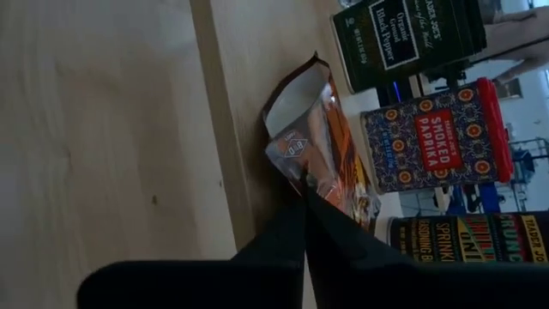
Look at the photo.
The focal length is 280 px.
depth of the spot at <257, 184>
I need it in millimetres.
107 mm
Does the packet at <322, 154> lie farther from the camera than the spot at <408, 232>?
No
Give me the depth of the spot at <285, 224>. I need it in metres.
0.075 m
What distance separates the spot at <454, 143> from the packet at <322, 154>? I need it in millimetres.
107 mm
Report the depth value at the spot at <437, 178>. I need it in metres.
0.182 m
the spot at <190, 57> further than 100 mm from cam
Yes
